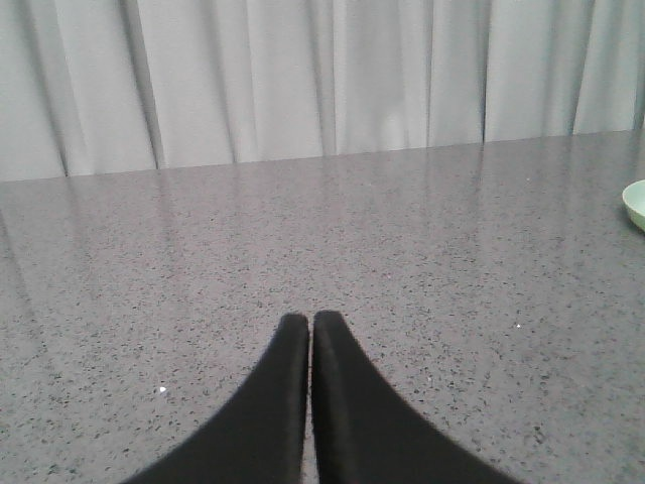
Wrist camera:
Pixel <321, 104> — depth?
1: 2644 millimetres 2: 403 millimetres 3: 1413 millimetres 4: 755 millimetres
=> 4
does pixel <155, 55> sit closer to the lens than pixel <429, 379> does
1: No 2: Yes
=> 1
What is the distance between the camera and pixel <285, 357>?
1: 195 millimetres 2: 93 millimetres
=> 2
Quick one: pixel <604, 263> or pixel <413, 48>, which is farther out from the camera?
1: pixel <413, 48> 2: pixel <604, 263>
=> 1
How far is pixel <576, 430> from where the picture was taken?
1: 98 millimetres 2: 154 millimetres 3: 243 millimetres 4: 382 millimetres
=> 3
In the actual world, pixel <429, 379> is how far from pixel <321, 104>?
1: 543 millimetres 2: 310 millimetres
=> 1
